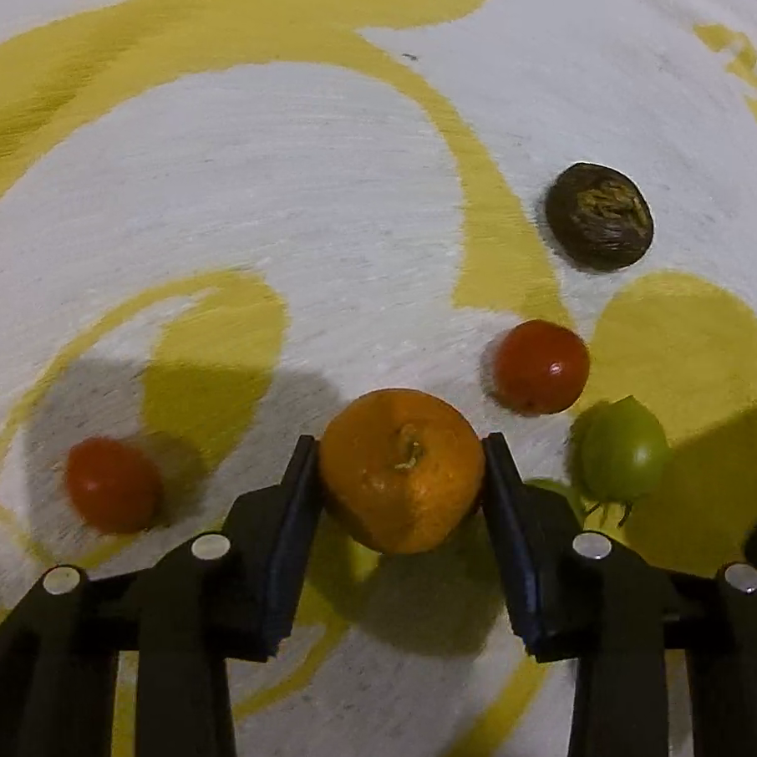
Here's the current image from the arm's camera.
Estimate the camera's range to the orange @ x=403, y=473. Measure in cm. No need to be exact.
10 cm
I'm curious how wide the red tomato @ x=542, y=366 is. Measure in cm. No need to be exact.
3 cm
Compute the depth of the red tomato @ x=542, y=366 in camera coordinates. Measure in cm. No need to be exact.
14 cm
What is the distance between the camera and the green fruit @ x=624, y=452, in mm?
135 mm
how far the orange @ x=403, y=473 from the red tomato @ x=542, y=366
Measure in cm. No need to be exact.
6 cm
